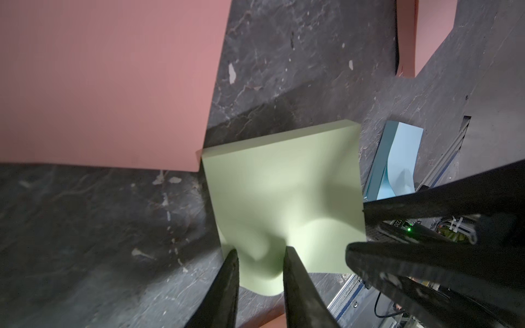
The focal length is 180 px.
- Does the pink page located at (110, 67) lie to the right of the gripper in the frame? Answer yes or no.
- No.
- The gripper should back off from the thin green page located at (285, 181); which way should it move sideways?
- Left.
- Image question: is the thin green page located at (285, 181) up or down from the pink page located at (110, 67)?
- Down.
